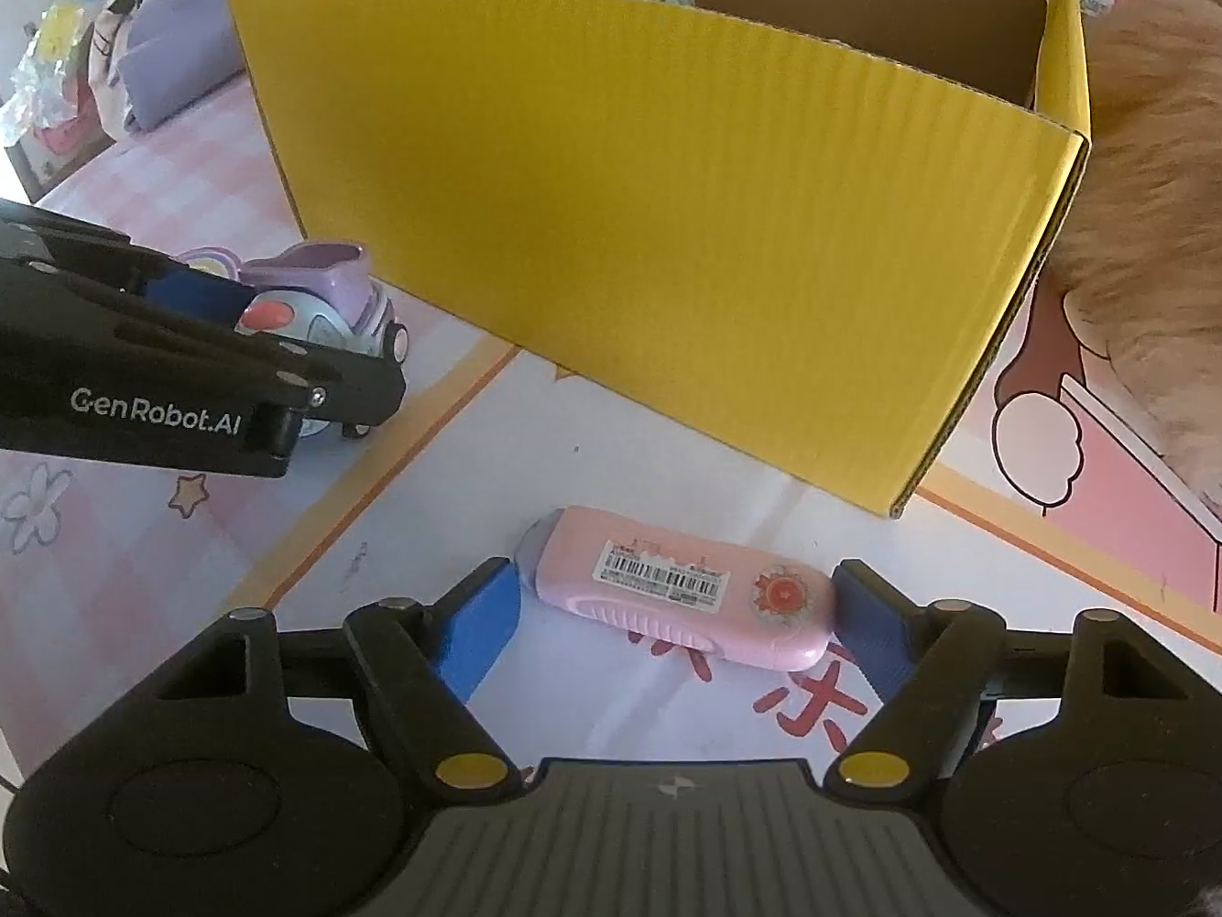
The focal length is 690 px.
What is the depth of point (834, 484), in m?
0.18
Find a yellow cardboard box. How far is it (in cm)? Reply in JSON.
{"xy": [778, 211], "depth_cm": 12.4}
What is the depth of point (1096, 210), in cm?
21.4
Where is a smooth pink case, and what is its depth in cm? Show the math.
Pixel: (737, 603)
Edge pixels: (661, 638), (689, 536)
Size in the image = √((689 - 661)² + (638 - 536)²) = 106 px
Physical size ≈ 2.3 cm
Depth = focal length · physical size / size in the image = 690 · 2.3 / 106 = 15.0 cm
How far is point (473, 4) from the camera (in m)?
0.12
